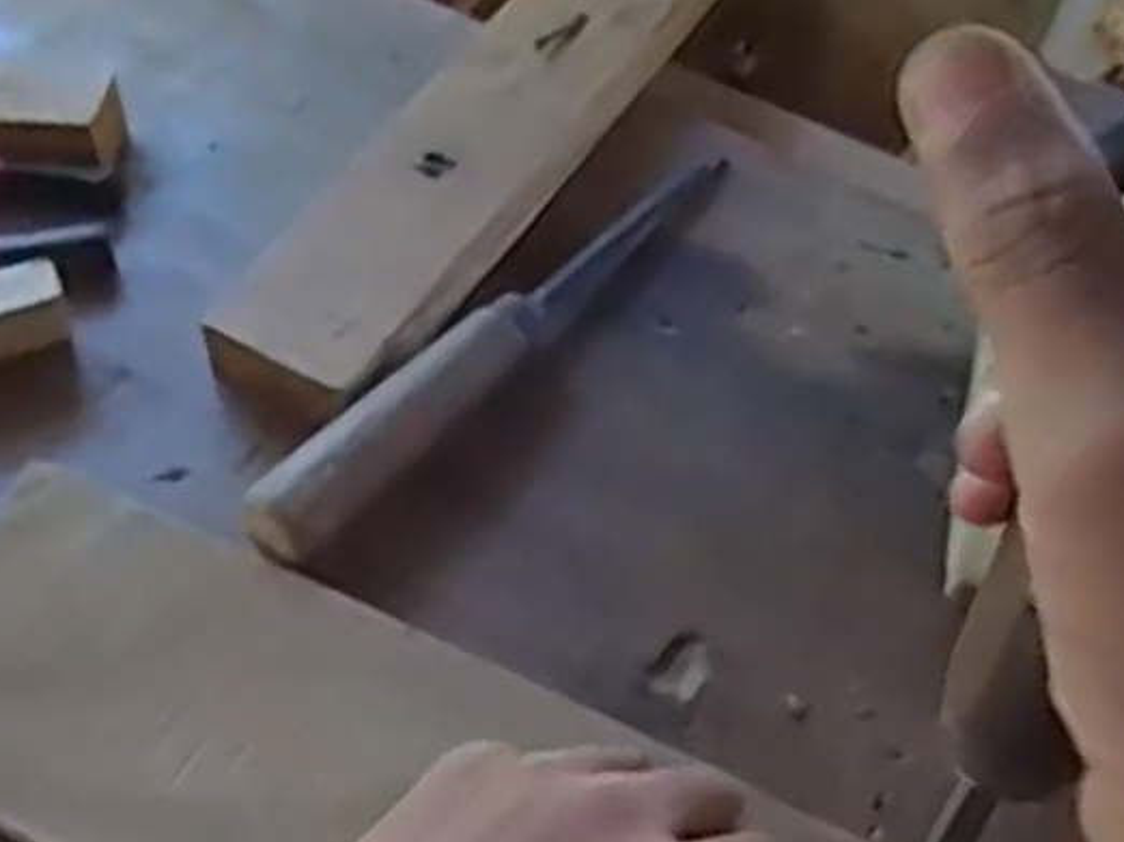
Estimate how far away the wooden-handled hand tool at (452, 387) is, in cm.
49.2
